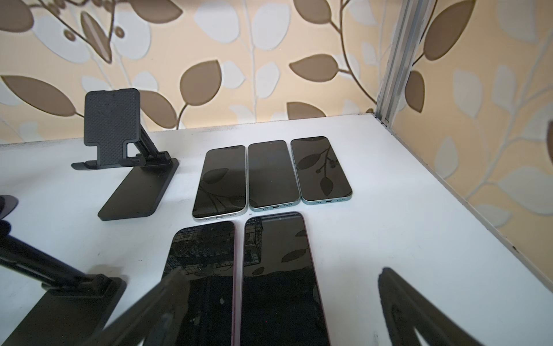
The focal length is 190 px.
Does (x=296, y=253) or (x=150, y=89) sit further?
(x=150, y=89)

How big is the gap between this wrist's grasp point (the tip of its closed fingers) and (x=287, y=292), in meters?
0.100

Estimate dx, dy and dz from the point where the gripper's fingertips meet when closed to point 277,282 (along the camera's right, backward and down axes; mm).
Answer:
(-5, -89, 51)

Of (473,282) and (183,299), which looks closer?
(183,299)

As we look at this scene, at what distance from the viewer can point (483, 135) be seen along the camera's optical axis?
287 millimetres

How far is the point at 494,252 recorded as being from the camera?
0.201m

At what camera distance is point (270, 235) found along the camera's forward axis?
22.0cm

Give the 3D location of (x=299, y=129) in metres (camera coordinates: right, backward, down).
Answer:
(0.034, -0.417, -0.076)

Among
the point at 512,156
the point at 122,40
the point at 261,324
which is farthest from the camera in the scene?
the point at 122,40

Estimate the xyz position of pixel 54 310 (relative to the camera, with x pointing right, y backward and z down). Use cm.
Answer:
(-20.6, -17.5, 12.0)

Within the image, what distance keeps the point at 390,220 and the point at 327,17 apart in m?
0.367

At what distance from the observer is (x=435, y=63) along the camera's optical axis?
0.359 metres

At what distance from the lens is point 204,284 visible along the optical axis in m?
0.185

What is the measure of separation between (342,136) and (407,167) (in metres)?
0.124

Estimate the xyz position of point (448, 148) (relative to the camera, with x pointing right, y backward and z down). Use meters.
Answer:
(0.291, -0.344, -0.031)

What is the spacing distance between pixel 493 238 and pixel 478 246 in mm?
23

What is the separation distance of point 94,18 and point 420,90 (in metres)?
0.632

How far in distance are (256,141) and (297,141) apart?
0.086 meters

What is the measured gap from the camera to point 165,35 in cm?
37.3

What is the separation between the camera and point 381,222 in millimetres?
237

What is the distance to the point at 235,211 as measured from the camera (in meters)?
0.251

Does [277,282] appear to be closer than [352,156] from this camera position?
Yes

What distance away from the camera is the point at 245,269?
194 millimetres

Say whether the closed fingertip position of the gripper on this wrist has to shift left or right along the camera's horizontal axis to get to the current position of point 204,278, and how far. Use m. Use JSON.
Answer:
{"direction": "left", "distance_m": 0.077}

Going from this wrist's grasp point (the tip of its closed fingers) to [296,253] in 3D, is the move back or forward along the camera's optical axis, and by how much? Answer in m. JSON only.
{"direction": "forward", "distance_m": 0.109}

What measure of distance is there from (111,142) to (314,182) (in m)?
0.271

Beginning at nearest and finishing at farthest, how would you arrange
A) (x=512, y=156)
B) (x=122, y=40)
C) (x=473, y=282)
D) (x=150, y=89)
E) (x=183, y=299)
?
(x=183, y=299) → (x=473, y=282) → (x=512, y=156) → (x=122, y=40) → (x=150, y=89)
